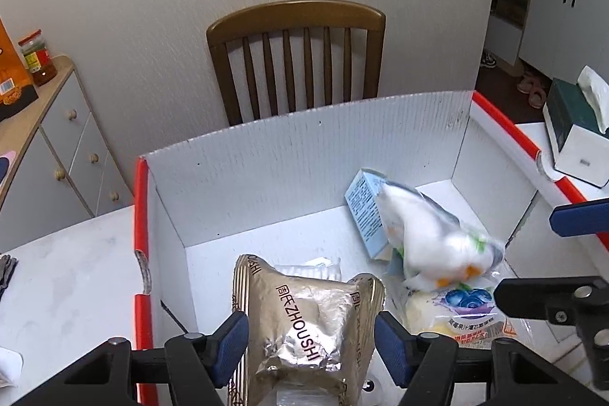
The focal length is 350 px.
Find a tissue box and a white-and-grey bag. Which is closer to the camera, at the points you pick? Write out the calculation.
Tissue box: pixel (586, 135), depth ≈ 29.9 cm
White-and-grey bag: pixel (435, 242), depth ≈ 18.7 cm
Comparison: 18.7 < 29.9
Answer: white-and-grey bag
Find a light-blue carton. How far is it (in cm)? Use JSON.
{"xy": [364, 204], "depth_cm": 28.1}
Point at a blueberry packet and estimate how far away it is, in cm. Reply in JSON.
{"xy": [463, 311], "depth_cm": 20.0}
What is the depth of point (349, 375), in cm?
16.9
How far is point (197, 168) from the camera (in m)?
0.242
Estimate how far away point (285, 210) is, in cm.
30.2
